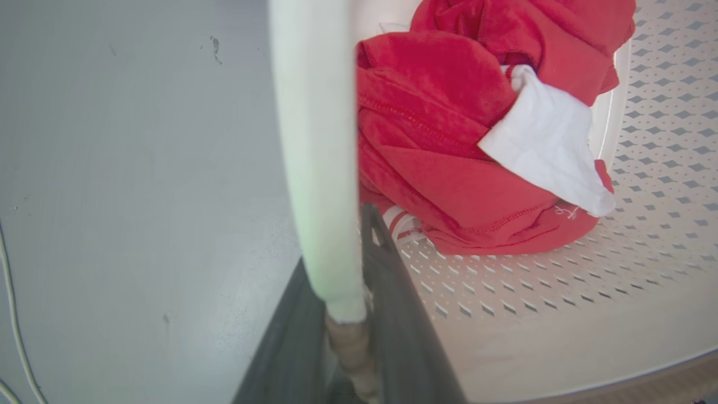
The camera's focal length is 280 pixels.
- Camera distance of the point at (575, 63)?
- Roughly 18.8 centimetres.
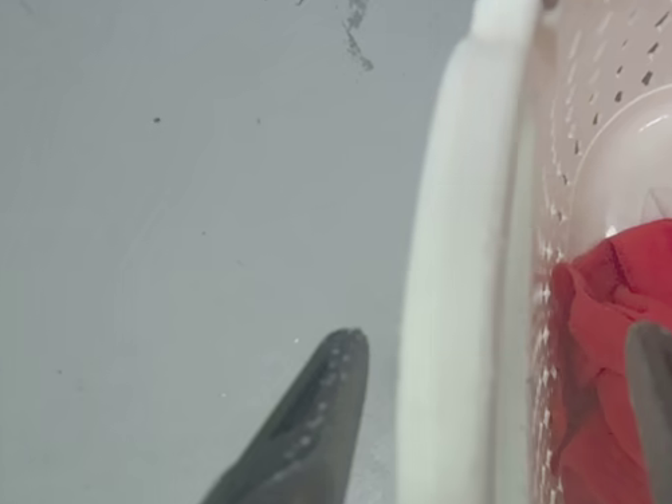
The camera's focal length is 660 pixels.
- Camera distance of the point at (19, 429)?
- Roughly 32.4 centimetres.
